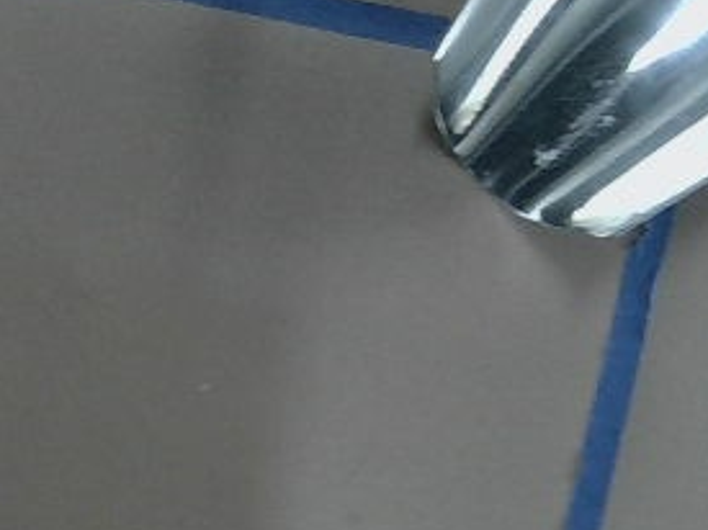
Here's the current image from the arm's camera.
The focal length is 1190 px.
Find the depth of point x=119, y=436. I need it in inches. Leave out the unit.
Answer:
13.4
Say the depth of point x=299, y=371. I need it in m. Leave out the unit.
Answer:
0.338
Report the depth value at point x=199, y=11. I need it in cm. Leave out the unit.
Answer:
33.4
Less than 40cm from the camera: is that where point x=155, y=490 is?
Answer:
Yep.
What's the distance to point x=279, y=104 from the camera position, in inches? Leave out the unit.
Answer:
13.2
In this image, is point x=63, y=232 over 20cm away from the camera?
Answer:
Yep.
